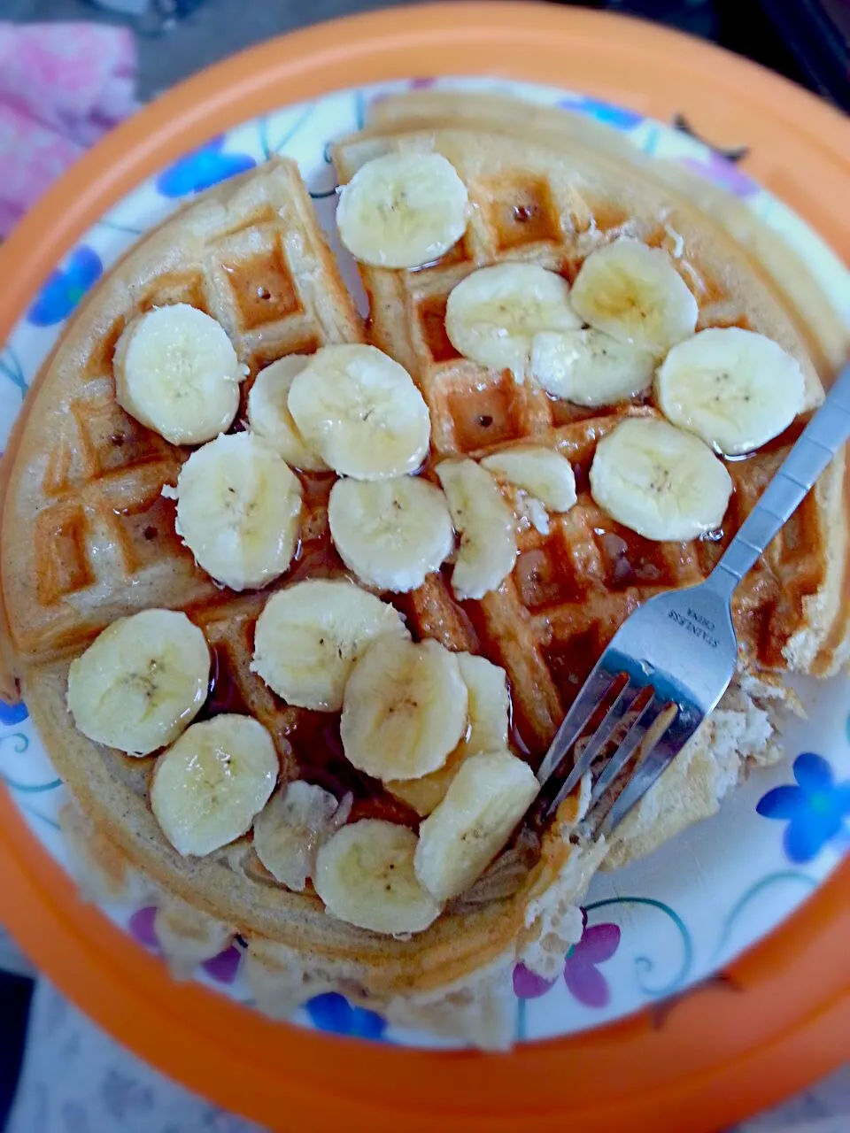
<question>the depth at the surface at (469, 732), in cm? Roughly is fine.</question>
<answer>Somewhere near 29 cm.</answer>
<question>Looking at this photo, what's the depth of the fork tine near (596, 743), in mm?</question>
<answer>280 mm or so.</answer>
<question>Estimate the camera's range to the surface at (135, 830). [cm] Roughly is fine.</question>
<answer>It's roughly 30 cm from the lens.</answer>
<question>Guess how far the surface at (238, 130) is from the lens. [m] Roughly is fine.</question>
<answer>0.32 m or so.</answer>
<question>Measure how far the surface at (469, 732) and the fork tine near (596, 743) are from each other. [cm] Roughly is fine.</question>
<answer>3 cm or so.</answer>
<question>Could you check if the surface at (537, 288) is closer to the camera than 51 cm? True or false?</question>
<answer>true</answer>
